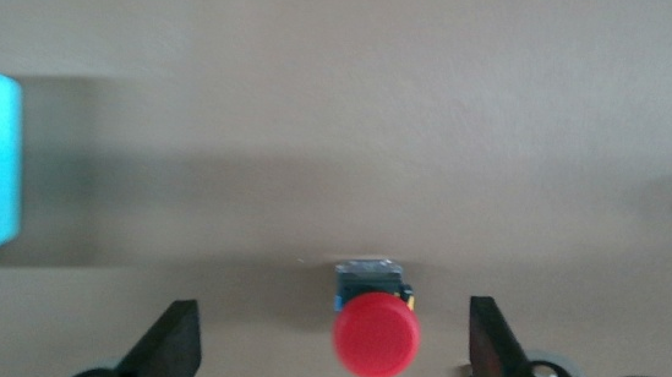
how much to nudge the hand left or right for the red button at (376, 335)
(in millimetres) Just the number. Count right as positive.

+15

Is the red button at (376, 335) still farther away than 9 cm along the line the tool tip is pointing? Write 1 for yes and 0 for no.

0

